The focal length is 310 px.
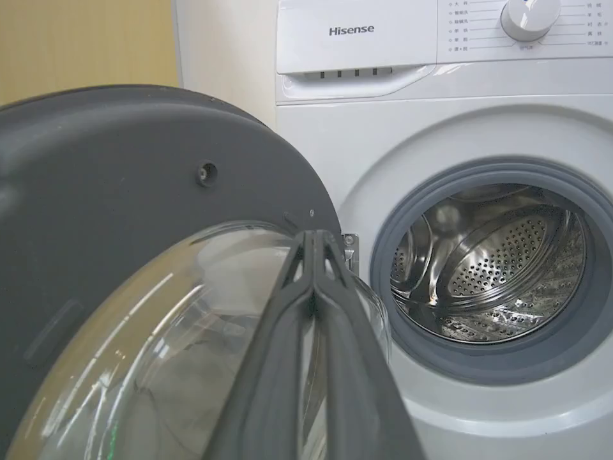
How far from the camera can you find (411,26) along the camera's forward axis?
35.3 cm

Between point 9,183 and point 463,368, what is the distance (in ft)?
1.832

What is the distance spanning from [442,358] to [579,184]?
31.4 centimetres

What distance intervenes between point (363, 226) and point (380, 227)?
0.024m

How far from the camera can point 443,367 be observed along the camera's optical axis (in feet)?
1.591

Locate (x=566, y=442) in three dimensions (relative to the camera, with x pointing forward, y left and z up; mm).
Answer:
(441, -388, -320)

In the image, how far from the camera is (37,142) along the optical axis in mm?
130

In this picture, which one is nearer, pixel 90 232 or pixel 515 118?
pixel 90 232

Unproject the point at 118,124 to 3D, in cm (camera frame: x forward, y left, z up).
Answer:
(15.5, 9.3, 5.2)

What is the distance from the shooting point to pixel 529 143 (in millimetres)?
364

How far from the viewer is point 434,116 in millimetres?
374

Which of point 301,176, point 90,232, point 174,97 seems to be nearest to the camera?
point 90,232

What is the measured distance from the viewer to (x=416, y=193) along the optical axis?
0.421 metres

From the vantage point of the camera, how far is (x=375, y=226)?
0.449m

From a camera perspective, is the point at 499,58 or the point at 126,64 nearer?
the point at 499,58

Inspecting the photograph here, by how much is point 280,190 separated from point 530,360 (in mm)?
456

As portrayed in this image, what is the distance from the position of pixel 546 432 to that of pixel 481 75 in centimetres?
51.8

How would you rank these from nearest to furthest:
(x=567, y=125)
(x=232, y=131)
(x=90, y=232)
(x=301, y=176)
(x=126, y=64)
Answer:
(x=90, y=232) → (x=232, y=131) → (x=301, y=176) → (x=567, y=125) → (x=126, y=64)

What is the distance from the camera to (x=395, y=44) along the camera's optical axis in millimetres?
364

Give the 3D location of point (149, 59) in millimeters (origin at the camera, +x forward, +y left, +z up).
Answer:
(875, 444, 482)

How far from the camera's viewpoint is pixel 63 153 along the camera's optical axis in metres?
0.137

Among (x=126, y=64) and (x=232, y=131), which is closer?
(x=232, y=131)

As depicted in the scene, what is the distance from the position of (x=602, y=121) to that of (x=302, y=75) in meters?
0.363
